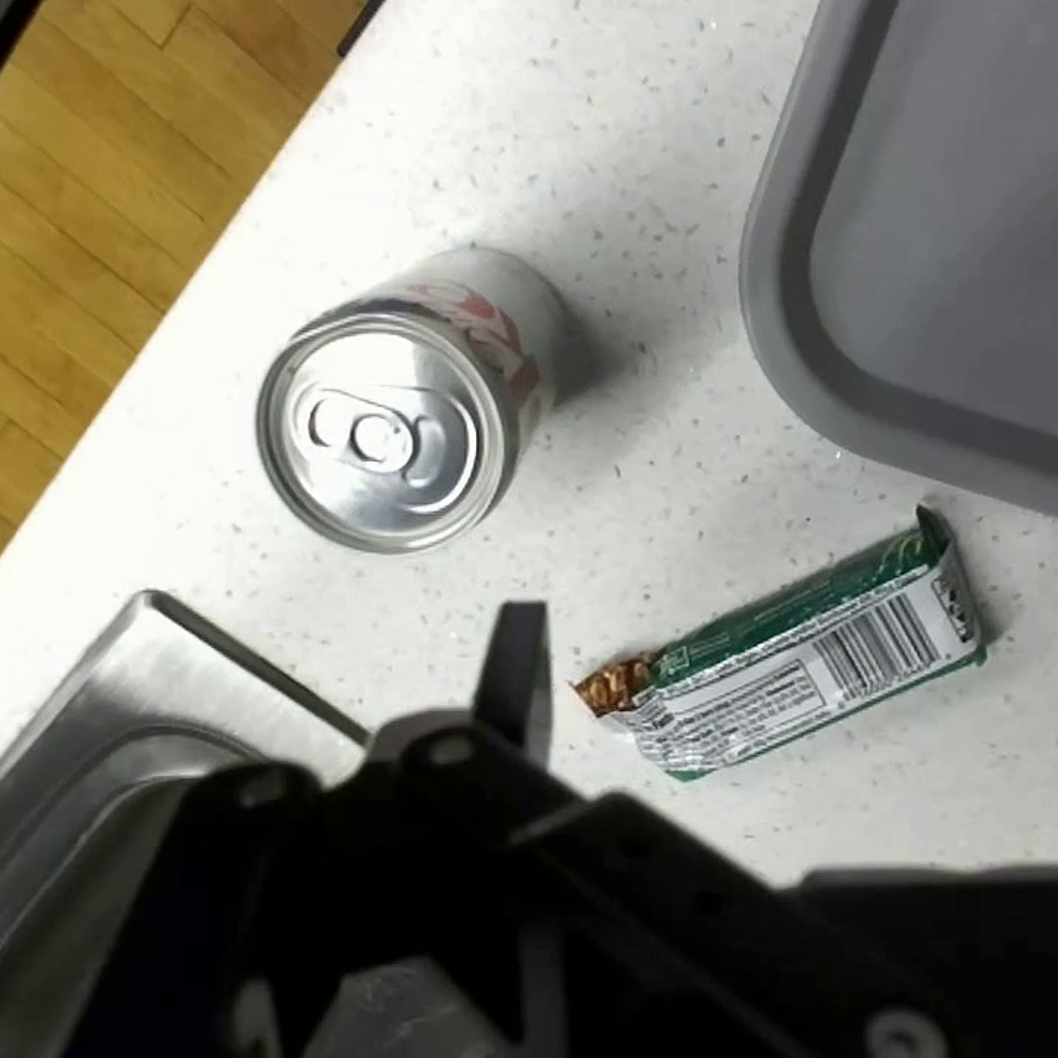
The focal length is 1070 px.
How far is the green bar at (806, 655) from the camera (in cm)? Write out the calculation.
Real span ≈ 12.0 cm
Edges: (635, 743), (966, 574)
Span in pixels = sqrt((966 - 635)^2 + (743 - 574)^2) = 372 px
Depth = focal length * real span / span in pixels = 1070 * 12.0 / 372 = 34.5 cm
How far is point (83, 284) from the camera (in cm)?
125.1
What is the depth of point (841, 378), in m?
0.312
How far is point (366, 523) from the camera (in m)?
0.236
